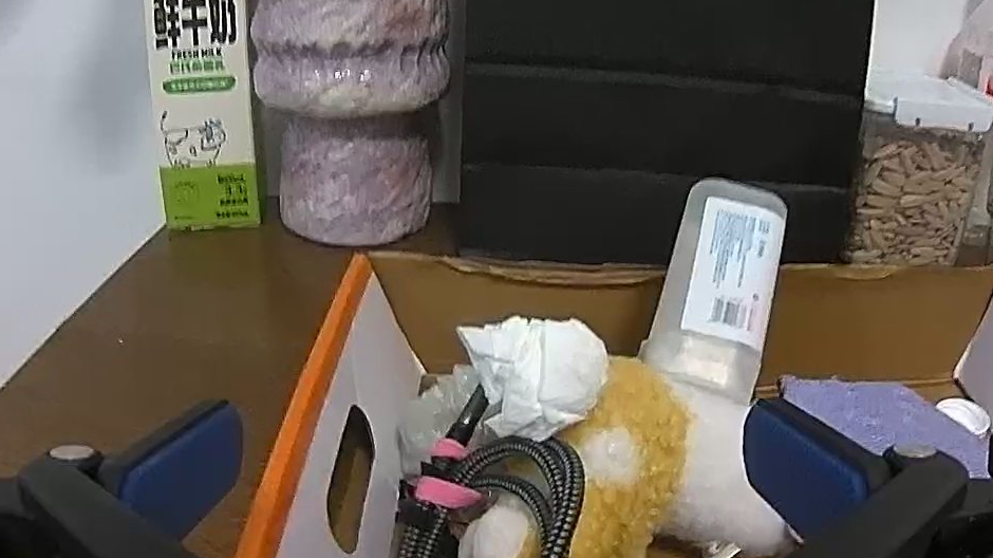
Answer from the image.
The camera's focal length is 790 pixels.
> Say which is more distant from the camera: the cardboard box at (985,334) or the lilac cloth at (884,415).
Farther: the cardboard box
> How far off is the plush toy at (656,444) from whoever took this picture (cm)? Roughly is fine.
I'd estimate 24 cm.
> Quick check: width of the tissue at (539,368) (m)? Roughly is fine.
The tissue at (539,368): about 0.04 m.
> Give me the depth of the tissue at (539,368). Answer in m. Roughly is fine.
Its depth is about 0.23 m.
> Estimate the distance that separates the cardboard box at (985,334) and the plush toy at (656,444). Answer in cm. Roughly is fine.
roughly 23 cm
